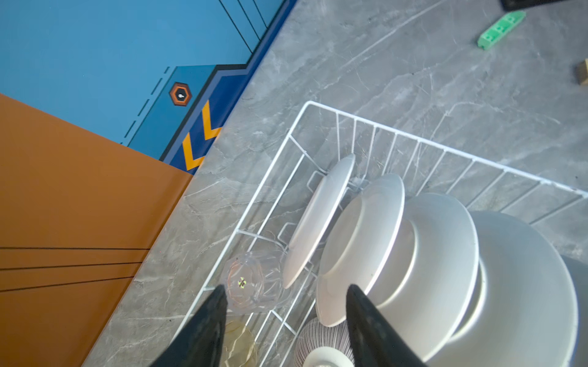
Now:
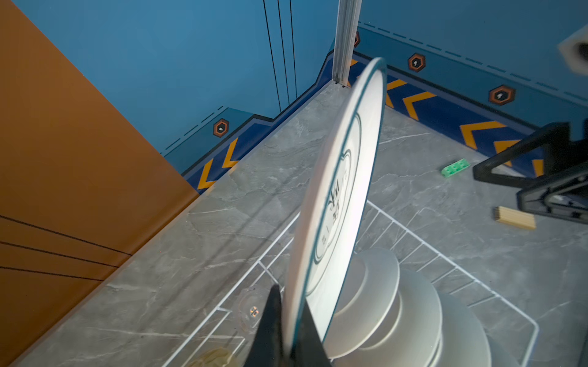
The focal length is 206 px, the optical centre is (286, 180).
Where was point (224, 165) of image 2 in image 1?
[207, 136]
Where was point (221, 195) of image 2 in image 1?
[210, 168]
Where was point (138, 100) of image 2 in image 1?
[55, 89]
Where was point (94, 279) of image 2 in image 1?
[126, 277]
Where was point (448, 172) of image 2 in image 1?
[488, 40]
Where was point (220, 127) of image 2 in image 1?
[178, 93]
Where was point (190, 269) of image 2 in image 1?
[197, 251]
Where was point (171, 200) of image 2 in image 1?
[163, 188]
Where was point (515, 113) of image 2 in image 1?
out of view
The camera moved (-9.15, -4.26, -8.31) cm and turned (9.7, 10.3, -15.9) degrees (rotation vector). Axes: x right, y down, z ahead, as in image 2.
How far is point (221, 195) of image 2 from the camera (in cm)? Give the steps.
Match in image 1: (210, 168)
Lens distortion: small
With the camera's turn undone = (210, 168) rotated by (-9.7, -10.3, 15.9) degrees = (167, 176)
Parallax in x = 167 - 221 = -54 px
Pixels from centre = 167 - 286 = -119 px
Depth = (focal length * move right - pixels from centre * move ahead) / parallax = (206 * (-9.15) - (-119) * (-8.31)) / (-54) = (-1884.9 - 988.89) / (-54) = -2873.79 / (-54) = 53.2 cm
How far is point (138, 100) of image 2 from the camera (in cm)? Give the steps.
Match in image 1: (55, 89)
Lens distortion: small, but non-square pixels can throw off triangulation
Depth by eye ≈ 33.5 cm
